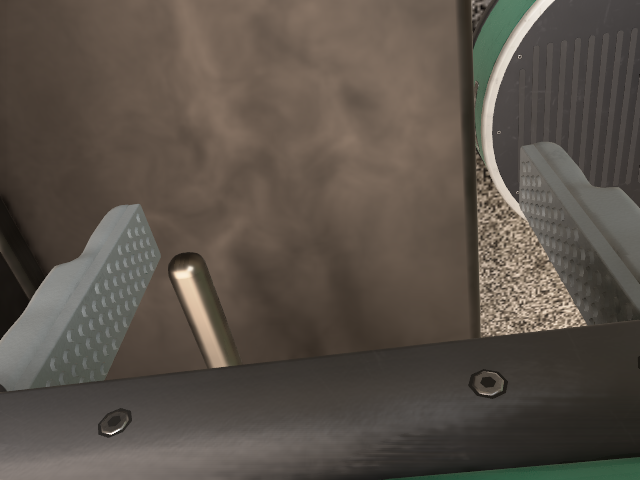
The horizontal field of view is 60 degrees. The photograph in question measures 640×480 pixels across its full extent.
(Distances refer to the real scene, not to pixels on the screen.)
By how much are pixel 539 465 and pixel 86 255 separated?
119 mm

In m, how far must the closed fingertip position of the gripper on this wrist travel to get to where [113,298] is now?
0.065

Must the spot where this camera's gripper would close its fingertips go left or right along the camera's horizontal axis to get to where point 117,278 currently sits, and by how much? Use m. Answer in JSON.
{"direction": "left", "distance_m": 0.055}

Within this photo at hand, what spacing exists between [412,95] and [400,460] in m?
0.406

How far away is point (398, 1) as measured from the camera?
0.401 m

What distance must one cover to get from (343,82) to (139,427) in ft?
1.286

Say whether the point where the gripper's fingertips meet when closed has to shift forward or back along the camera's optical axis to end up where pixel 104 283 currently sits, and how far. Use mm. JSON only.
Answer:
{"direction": "back", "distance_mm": 27}

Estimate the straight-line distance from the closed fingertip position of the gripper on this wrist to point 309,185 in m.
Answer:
0.322

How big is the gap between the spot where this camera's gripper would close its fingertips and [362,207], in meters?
0.333

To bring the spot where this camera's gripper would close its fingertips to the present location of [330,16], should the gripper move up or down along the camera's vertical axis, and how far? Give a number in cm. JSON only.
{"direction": "up", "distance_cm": 15.5}

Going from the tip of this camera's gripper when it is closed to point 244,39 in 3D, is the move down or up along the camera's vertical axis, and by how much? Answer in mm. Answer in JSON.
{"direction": "up", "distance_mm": 142}

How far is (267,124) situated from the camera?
1.491ft

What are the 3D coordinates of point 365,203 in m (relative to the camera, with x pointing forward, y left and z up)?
(0.493, -0.041, 0.033)

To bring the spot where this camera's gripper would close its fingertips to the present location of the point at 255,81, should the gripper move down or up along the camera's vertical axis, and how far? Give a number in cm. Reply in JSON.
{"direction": "up", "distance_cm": 11.5}

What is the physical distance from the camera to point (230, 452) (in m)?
0.068

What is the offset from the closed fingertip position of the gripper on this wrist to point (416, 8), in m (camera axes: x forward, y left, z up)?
(0.238, -0.068, 0.159)

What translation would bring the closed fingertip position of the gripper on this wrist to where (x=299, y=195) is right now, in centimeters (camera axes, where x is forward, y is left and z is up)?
(32.6, 2.1, 2.9)

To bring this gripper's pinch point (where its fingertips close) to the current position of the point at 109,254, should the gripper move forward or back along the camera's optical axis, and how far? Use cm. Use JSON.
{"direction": "back", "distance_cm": 2.2}

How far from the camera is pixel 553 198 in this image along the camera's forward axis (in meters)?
0.130

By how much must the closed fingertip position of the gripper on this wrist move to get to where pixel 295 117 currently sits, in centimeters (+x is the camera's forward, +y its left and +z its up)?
(28.6, 2.3, 9.0)
